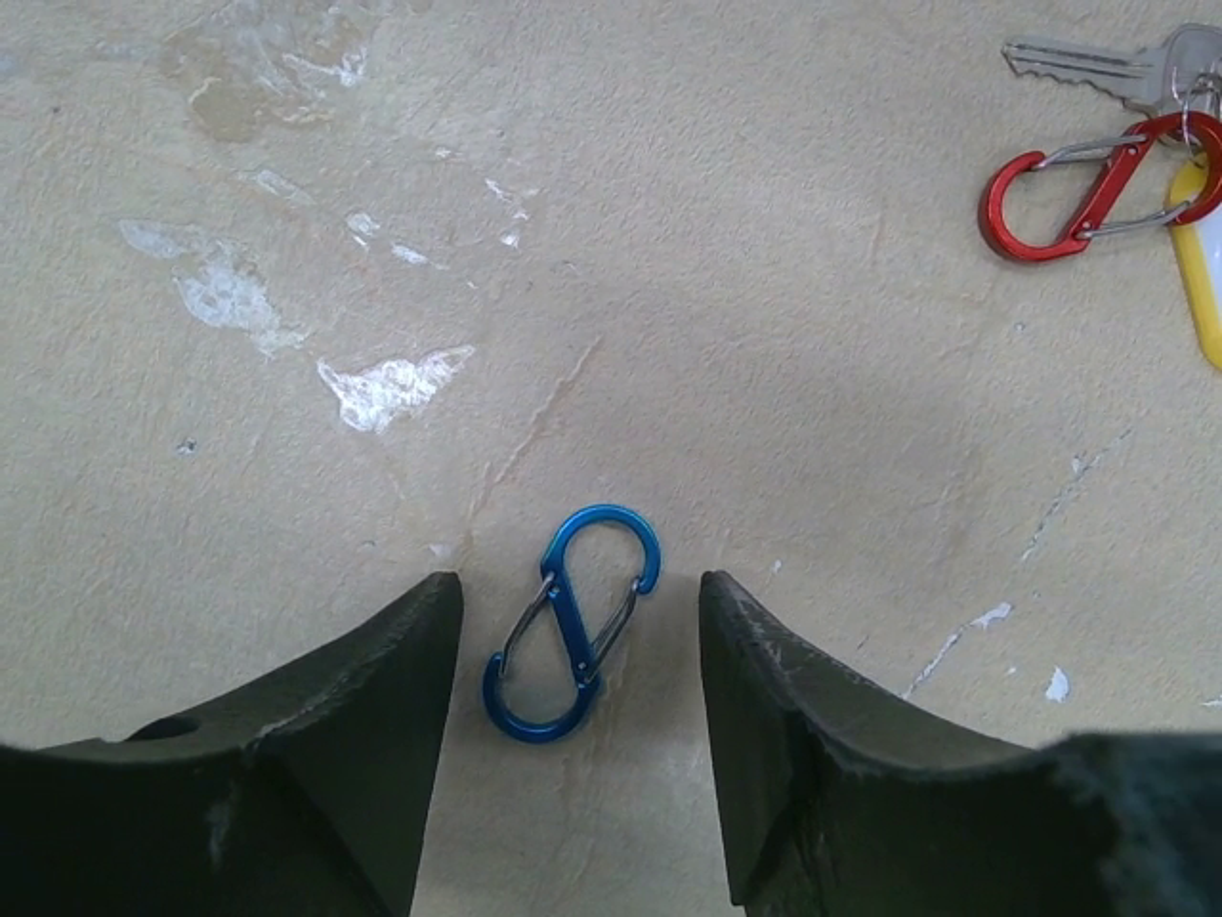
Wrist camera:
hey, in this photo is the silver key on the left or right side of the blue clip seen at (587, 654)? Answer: right
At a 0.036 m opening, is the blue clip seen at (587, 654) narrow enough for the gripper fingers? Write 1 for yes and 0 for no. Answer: 1
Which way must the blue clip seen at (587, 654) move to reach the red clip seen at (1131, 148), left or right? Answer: right
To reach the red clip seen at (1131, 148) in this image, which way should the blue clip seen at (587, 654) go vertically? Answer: up
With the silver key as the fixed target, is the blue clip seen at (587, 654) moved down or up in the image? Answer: up
